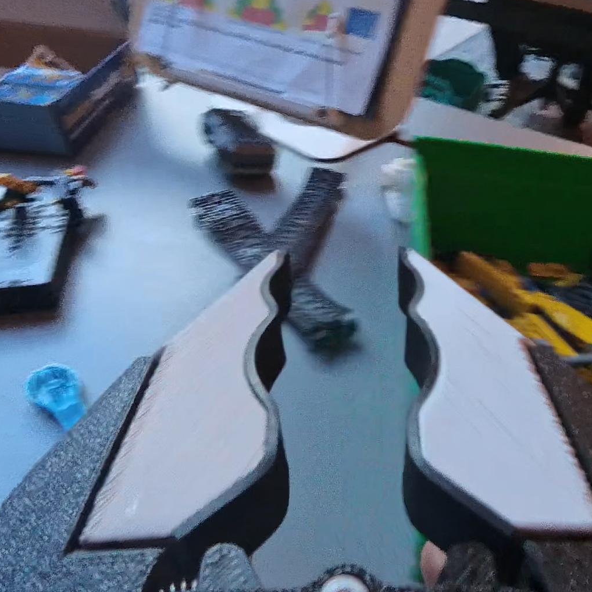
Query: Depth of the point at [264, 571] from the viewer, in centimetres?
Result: 22.7
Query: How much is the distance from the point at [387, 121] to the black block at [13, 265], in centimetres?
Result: 33.6
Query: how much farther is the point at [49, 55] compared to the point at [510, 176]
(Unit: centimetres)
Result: 31.1
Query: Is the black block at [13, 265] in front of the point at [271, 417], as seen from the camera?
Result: no
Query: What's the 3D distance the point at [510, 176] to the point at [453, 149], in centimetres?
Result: 5.3
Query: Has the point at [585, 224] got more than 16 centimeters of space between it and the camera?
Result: yes
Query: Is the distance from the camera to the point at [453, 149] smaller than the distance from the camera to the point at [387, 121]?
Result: yes
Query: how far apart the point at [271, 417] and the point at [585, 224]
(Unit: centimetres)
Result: 39.2
